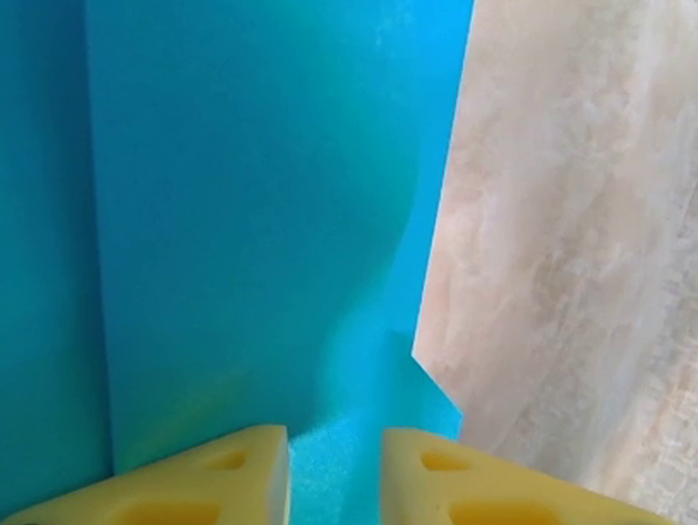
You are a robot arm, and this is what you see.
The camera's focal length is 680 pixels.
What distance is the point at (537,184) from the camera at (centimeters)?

approx. 14.2 centimeters

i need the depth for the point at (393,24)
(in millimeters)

approx. 87 millimeters

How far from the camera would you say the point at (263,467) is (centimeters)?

approx. 7.9 centimeters

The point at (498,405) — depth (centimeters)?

approx. 15.7 centimeters

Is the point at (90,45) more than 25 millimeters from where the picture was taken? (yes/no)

yes

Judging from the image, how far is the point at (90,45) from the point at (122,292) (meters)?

approx. 0.025 meters

